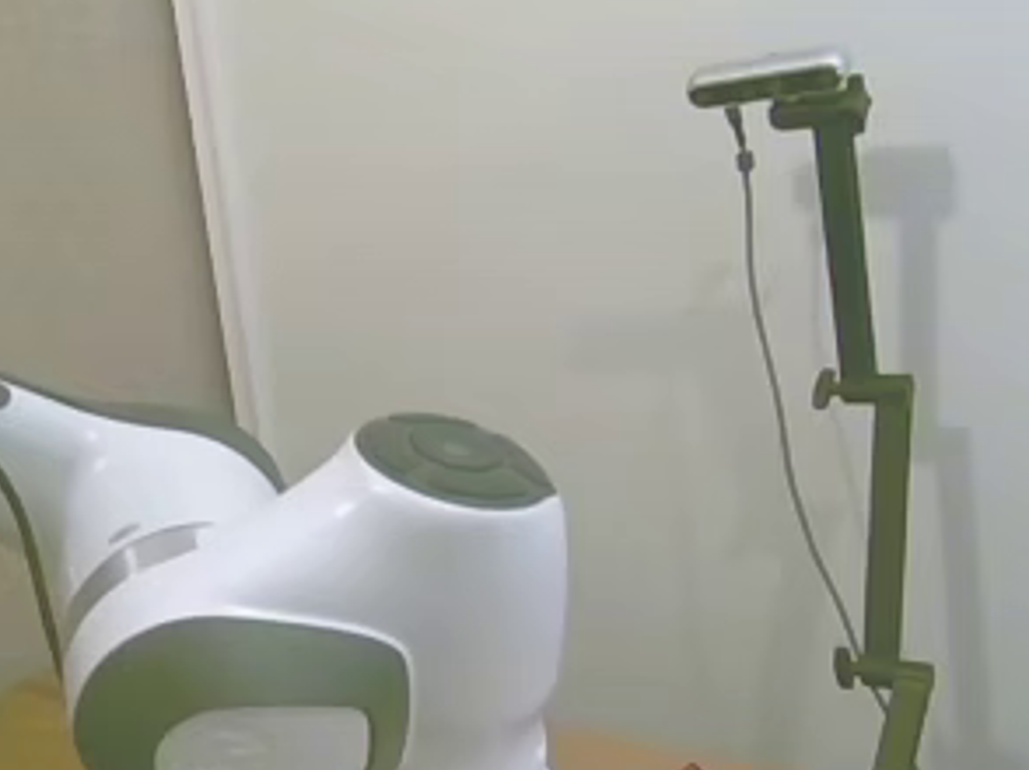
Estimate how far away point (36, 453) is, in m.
0.511
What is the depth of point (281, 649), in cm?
43.0
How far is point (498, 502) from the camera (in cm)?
43.9
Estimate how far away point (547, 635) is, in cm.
46.7
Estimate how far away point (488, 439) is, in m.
0.472
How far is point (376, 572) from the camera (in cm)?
44.0
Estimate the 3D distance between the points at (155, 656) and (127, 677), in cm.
1.1
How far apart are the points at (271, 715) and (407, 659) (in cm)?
5.0
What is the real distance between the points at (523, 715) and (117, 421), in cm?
19.0
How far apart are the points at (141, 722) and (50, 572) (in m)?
0.119
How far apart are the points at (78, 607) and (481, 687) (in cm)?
13.8
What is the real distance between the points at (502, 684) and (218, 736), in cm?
9.8
